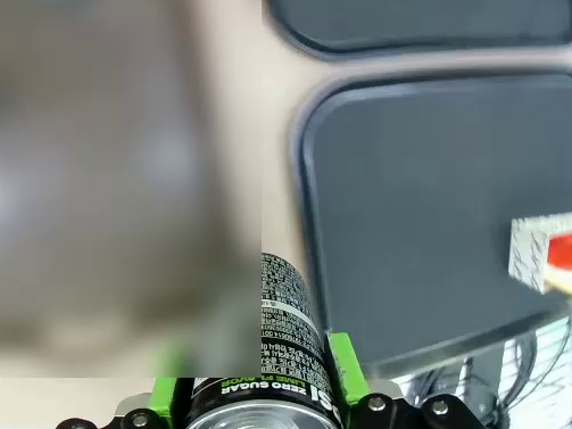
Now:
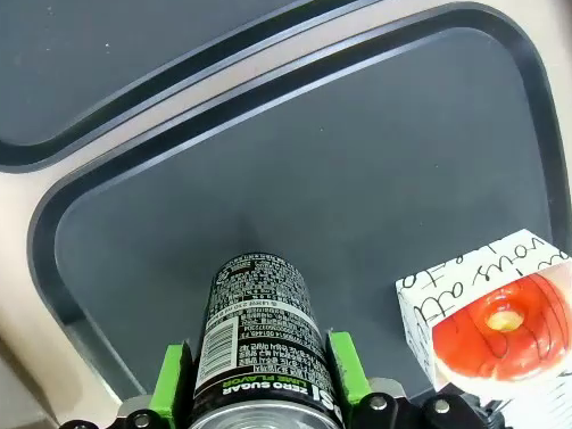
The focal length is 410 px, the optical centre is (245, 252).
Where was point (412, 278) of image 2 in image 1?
[521, 221]
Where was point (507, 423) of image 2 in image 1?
[511, 426]
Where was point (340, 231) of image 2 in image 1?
[491, 174]
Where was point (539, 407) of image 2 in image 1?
[536, 419]
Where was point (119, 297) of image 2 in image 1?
[342, 178]
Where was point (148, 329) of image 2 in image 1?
[353, 212]
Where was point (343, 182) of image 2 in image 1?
[498, 142]
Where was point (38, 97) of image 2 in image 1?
[332, 13]
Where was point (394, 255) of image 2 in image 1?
[514, 201]
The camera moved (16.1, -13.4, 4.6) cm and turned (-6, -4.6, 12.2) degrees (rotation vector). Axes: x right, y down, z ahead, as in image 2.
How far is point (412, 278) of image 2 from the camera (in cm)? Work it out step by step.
Same point in image 1: (521, 221)
Lens distortion: too large to triangulate
Estimated depth ≈ 24.9 cm
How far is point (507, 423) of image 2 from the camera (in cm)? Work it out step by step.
Same point in image 1: (511, 426)
Lens distortion: too large to triangulate
Estimated depth ≈ 53.9 cm
